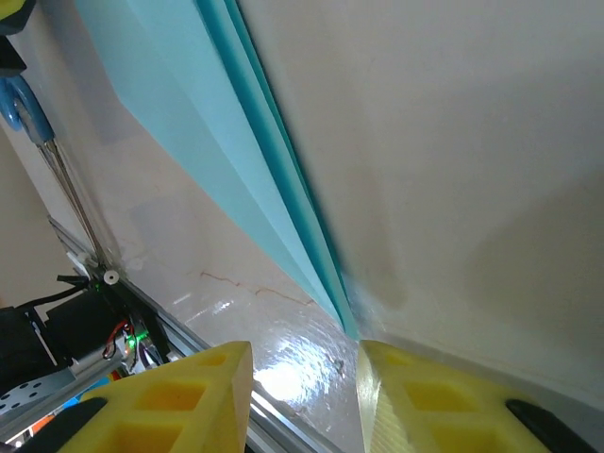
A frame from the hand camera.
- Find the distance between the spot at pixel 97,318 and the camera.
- 366 mm
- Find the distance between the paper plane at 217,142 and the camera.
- 110 mm
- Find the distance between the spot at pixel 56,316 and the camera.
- 353 mm
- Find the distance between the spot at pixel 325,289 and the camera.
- 98 mm
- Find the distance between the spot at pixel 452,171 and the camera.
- 63 mm
